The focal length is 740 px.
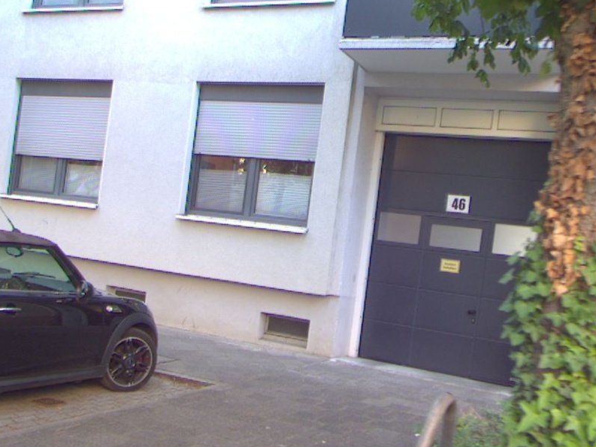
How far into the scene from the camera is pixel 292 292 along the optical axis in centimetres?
1013

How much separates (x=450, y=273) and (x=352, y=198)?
5.26 ft

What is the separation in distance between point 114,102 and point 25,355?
656 cm

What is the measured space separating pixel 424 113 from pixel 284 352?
11.9 feet

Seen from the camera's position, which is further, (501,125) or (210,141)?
(210,141)

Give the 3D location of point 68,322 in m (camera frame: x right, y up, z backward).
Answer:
(-1.94, -0.82, -6.45)

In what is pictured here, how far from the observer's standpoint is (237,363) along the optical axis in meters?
8.84

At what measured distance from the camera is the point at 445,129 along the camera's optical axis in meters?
9.72

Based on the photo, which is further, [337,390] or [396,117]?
[396,117]

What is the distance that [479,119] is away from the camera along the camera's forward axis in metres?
9.56

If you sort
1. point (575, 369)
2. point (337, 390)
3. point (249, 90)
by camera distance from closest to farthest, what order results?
point (575, 369)
point (337, 390)
point (249, 90)

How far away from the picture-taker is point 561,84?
2992 mm

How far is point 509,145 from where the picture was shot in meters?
9.43

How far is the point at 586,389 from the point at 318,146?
294 inches

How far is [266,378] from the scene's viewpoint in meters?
8.23

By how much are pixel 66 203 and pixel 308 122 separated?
4488 mm

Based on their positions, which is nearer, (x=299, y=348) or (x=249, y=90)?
(x=299, y=348)

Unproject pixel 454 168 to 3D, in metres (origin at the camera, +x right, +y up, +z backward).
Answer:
(2.08, 0.69, -9.77)

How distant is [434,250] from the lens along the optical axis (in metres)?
9.79

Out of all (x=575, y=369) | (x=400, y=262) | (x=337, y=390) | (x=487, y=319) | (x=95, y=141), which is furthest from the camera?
(x=95, y=141)

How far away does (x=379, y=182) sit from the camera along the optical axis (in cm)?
1027

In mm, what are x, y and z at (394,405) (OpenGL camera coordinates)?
(994, -1799, -7474)

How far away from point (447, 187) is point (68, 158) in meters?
6.27
